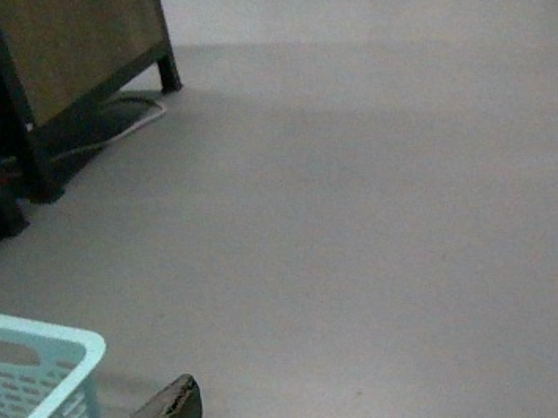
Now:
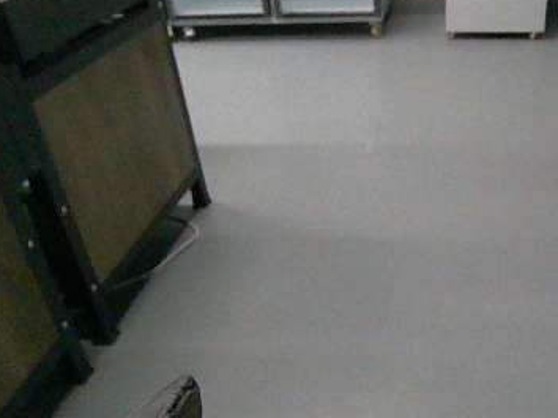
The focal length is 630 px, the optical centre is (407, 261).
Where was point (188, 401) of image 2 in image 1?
on the gripper
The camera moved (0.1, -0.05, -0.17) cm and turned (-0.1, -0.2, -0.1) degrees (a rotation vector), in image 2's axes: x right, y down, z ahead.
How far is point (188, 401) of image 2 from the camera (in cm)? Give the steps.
Same point in image 1: it moves with the camera, so can't triangulate
Depth by eye: about 9.3 cm
